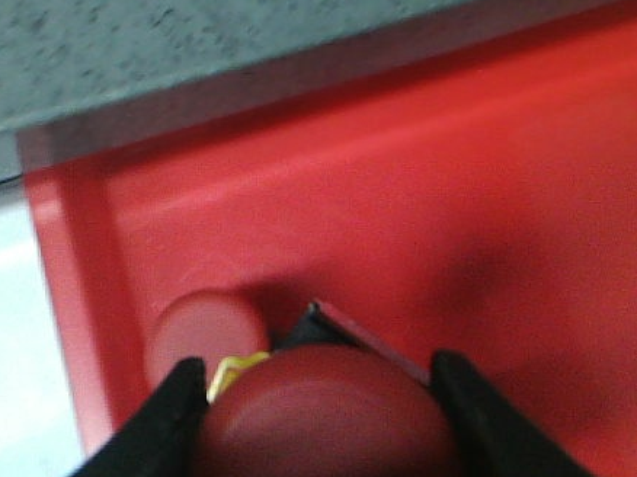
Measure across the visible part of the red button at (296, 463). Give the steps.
True span ≈ 3.3 cm
Edges: (194, 463), (458, 463)
Span in the image = 458 - 194 = 264 px
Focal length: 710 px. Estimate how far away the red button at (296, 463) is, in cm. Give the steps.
Distance = focal length × true span / span in the image = 710 × 3.3 / 264 = 8.9 cm
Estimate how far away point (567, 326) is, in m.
0.293
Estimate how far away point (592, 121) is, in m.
0.311
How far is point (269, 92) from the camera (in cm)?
24.8
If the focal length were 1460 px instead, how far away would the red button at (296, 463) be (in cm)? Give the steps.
Distance = focal length × true span / span in the image = 1460 × 3.3 / 264 = 18.2 cm
